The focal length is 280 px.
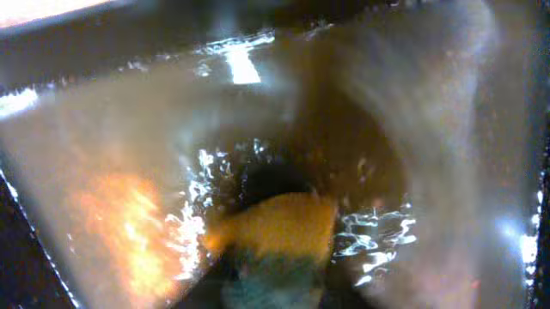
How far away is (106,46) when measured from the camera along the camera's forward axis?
0.265 ft

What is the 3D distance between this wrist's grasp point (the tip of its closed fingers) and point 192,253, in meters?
0.031

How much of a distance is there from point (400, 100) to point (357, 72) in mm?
14

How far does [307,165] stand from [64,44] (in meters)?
0.080

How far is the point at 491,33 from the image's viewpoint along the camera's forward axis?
0.229ft

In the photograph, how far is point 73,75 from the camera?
84mm

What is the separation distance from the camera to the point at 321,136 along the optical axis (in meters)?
0.078

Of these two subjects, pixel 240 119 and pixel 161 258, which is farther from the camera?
pixel 161 258

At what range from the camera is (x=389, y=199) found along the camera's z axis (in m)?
0.083

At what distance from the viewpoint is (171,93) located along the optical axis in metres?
0.083

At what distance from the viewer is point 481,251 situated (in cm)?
9.2

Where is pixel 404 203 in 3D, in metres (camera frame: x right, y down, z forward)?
(0.039, 0.015, 0.083)

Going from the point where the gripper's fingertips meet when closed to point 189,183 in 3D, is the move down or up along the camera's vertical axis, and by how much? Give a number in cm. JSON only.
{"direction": "up", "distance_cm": 2.5}

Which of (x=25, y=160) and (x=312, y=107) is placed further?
(x=25, y=160)

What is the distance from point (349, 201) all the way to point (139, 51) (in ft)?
0.250

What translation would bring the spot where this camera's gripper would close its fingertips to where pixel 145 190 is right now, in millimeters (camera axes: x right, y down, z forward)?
(-43, -22, 1)

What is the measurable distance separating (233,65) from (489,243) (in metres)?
0.099

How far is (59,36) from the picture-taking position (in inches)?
3.20

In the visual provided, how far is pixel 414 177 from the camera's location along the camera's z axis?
0.262ft

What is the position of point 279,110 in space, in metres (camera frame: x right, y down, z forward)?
(0.002, -0.012, 0.077)

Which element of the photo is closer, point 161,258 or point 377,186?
point 377,186

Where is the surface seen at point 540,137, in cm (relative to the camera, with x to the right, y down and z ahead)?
(7.6, -0.4, 7.8)

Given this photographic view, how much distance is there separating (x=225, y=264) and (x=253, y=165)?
29 mm

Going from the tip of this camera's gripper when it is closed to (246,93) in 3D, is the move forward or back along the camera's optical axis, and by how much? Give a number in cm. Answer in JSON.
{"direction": "back", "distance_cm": 1.8}

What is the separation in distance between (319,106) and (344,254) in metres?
0.049
